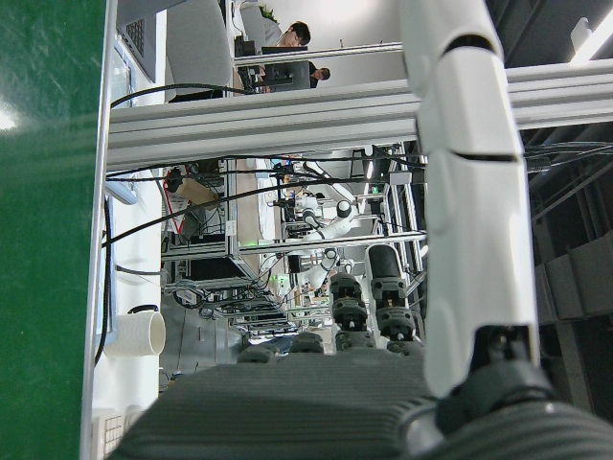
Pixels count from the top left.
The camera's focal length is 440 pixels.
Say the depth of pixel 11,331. About 21.7 centimeters from the camera.
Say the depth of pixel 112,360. About 86.6 centimeters from the camera.
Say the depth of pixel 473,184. About 7.2 centimeters from the camera.
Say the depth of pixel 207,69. About 185.6 centimeters from the camera.
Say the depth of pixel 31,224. About 24.0 centimeters from the camera.
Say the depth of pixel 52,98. About 27.2 centimeters from the camera.
